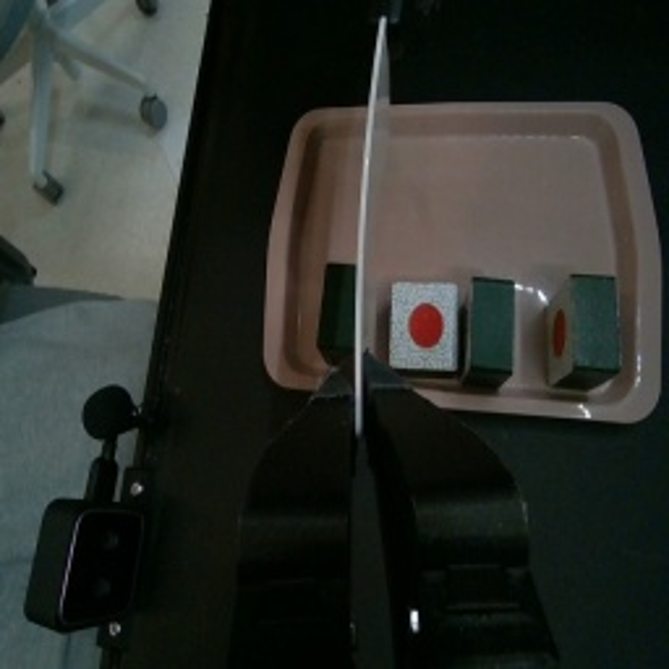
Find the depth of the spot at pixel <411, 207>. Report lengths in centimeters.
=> It's roughly 29.4 centimeters from the lens.
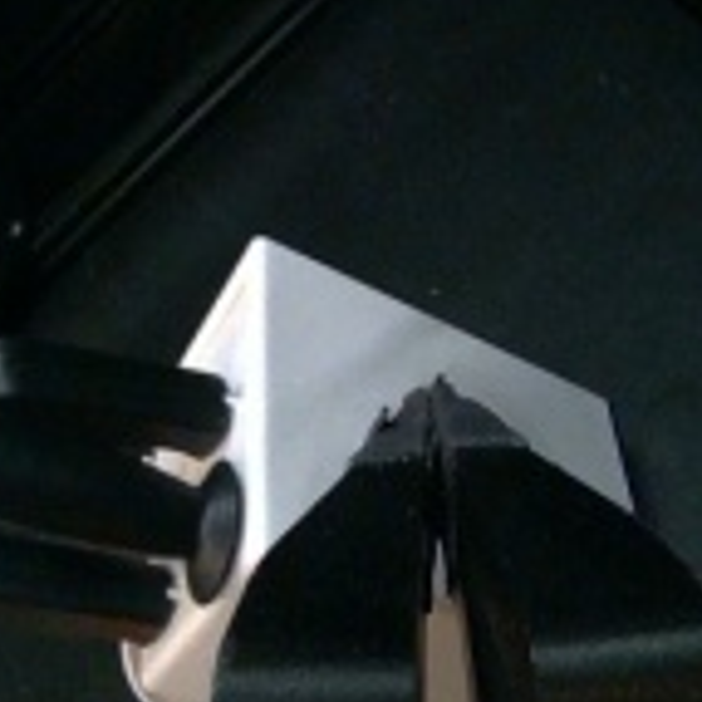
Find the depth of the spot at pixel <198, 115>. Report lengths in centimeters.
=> It's roughly 49.7 centimeters from the lens.
